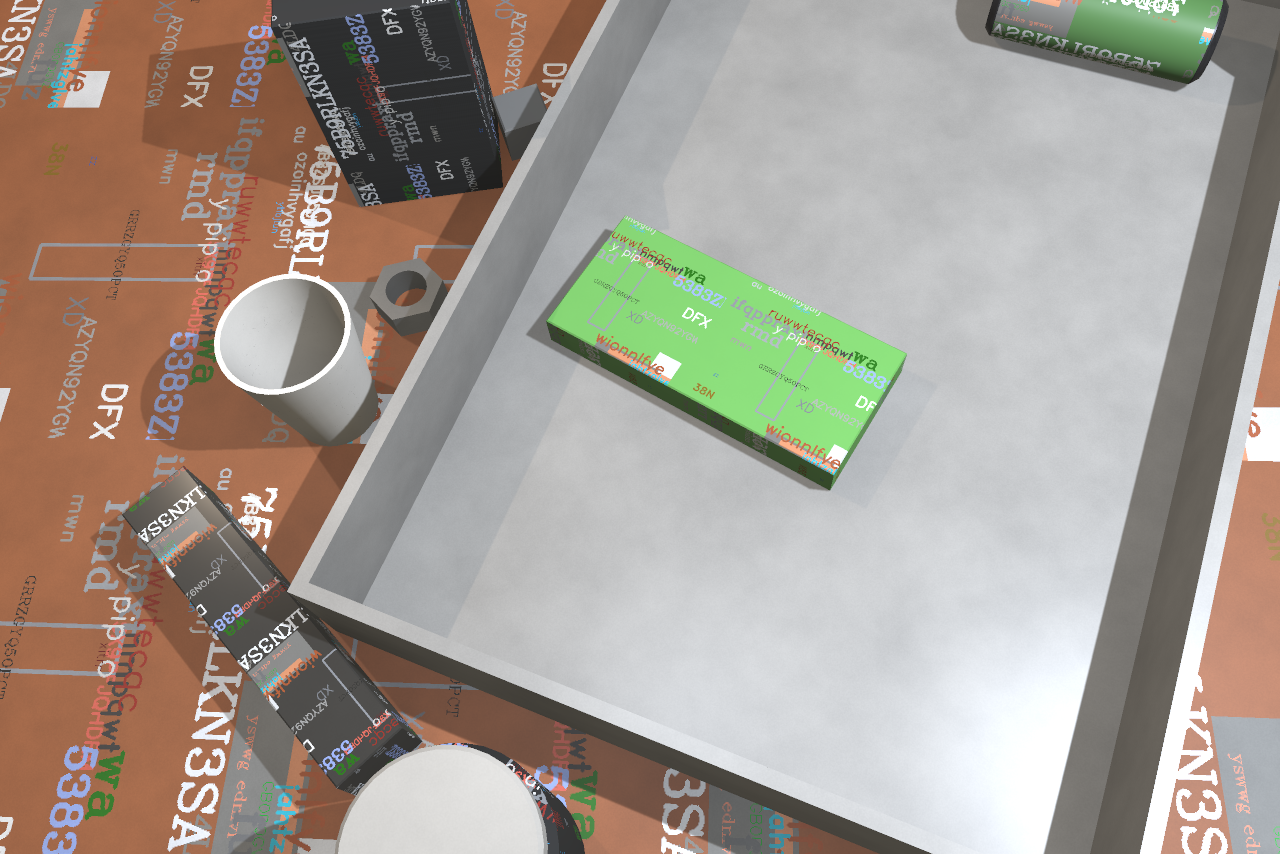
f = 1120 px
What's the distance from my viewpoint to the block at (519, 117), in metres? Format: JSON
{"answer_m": 0.699}

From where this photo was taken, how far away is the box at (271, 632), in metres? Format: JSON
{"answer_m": 0.559}

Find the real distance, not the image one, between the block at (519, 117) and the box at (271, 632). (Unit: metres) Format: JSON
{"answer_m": 0.346}

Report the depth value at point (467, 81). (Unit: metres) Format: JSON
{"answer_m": 0.625}

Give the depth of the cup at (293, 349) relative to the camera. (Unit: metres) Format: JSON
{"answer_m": 0.634}

